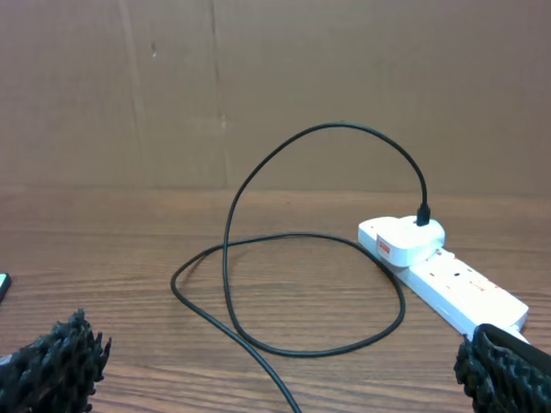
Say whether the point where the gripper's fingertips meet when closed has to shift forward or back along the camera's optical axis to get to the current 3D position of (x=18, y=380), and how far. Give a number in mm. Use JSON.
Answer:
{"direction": "back", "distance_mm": 27}

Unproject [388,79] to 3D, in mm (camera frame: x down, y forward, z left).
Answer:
(-189, 546, -169)

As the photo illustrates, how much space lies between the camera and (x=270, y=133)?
607mm

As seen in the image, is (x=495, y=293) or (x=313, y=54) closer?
(x=495, y=293)

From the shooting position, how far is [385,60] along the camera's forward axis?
53.7cm

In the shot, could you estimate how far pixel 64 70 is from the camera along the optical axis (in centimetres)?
61.4

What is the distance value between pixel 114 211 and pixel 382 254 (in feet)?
1.364

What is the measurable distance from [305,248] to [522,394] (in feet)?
1.302

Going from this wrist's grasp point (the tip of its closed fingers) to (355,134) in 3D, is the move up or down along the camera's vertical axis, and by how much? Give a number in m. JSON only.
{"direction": "up", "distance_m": 0.148}

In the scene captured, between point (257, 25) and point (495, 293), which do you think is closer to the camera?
point (495, 293)

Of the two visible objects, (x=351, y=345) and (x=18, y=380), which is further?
(x=351, y=345)

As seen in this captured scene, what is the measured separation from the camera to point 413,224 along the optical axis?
39.4cm

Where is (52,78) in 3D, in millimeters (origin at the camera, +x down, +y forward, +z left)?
(-211, 622, 366)

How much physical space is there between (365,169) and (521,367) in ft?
1.805

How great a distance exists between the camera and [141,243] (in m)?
0.499

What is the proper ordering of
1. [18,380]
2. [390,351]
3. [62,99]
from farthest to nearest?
1. [62,99]
2. [390,351]
3. [18,380]

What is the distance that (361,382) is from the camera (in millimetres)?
291

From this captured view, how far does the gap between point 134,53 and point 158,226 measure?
0.908ft

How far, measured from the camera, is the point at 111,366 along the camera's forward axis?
0.319 meters

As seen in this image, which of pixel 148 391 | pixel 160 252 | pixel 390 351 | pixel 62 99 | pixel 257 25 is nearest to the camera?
pixel 148 391

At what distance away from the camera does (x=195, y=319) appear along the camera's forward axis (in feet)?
1.197

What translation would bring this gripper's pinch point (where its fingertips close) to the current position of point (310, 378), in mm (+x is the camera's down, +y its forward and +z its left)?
(103, 203, -25)

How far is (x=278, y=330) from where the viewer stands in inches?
13.62

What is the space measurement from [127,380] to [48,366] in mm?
267

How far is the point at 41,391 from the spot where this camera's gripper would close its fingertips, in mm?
53

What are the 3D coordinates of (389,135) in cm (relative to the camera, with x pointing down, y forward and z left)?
(-11.1, 58.0, -18.0)
